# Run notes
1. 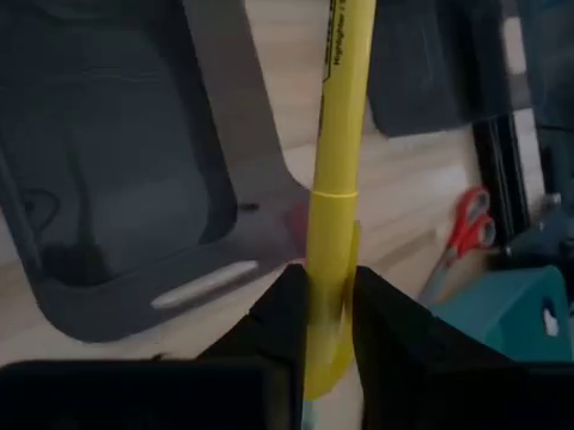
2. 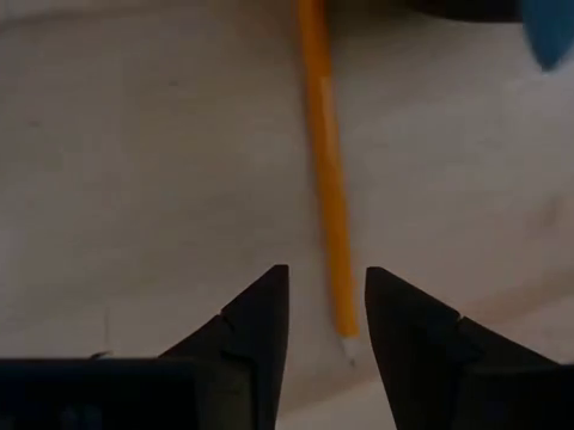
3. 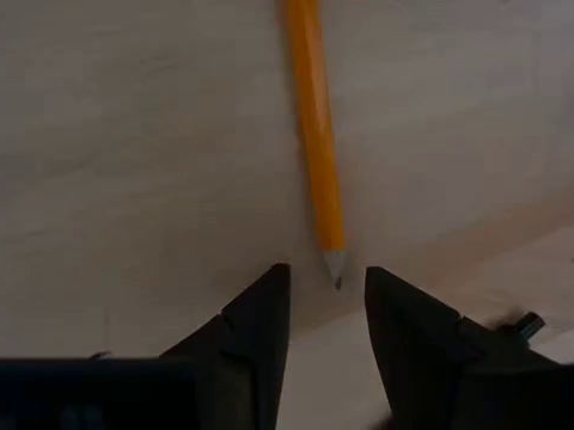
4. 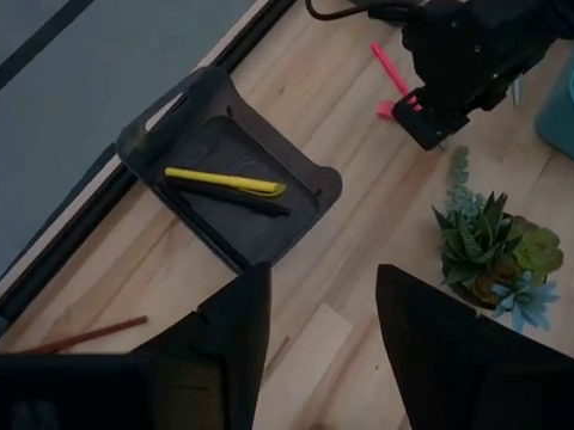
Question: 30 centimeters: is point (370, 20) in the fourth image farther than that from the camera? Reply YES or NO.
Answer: YES.

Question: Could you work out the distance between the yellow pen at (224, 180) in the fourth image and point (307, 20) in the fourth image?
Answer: Best guess: 25.3 centimeters.

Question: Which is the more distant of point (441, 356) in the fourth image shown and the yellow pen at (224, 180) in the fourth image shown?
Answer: That would be the yellow pen at (224, 180) in the fourth image shown.

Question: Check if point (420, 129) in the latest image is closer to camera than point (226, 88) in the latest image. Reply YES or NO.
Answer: YES.

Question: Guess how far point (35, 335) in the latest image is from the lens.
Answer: Roughly 40.0 centimeters from the viewpoint.

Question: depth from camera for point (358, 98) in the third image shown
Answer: The camera is 9.2 centimeters from point (358, 98) in the third image shown.

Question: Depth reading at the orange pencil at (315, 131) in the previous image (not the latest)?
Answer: I'd estimate 9.0 centimeters.

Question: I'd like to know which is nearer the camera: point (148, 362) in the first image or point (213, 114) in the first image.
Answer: Pretty sure it's point (148, 362) in the first image.

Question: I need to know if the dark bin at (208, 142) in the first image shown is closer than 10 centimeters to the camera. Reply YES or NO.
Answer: NO.

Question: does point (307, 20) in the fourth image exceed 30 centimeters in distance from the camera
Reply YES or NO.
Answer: YES.

